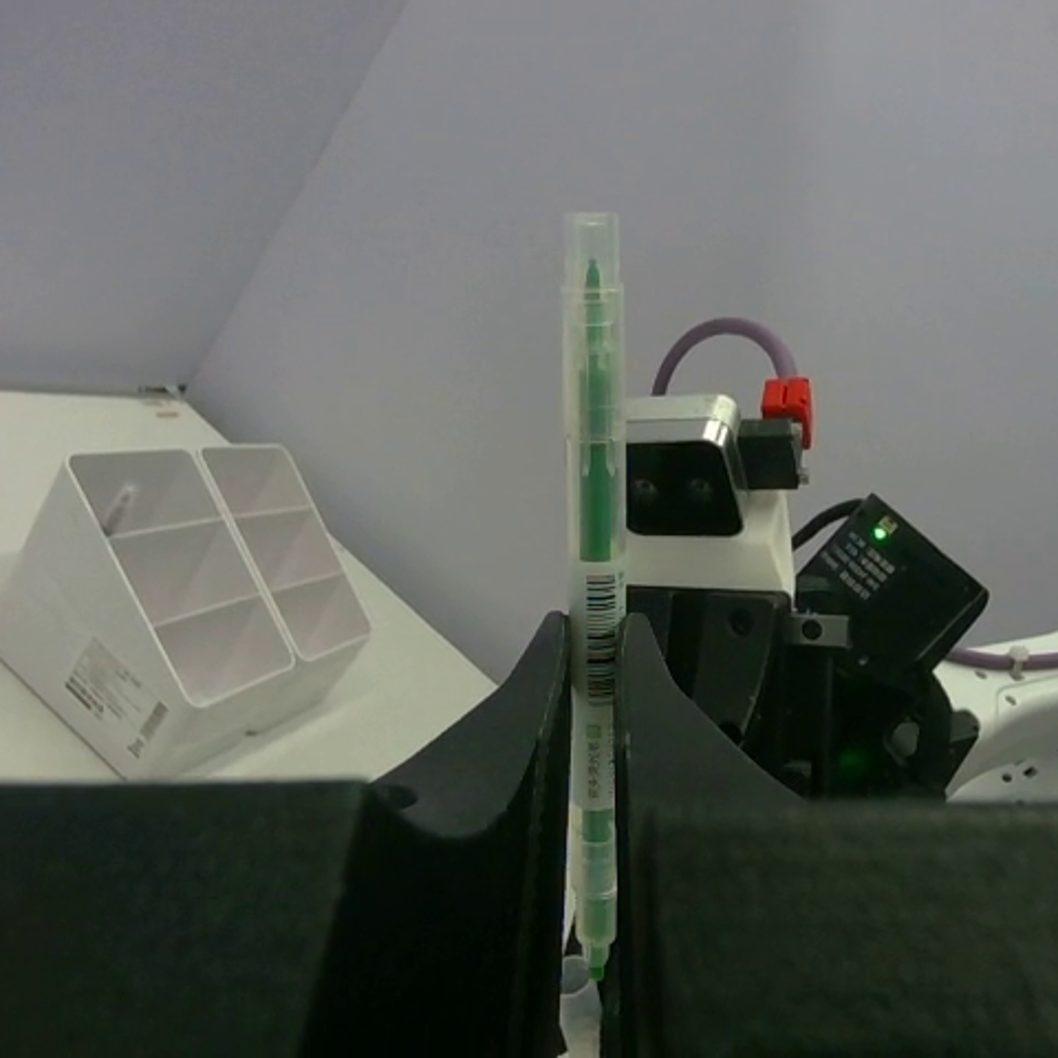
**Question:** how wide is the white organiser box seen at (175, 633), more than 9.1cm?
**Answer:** yes

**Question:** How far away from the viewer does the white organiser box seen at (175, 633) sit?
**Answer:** I'd say 49.3cm.

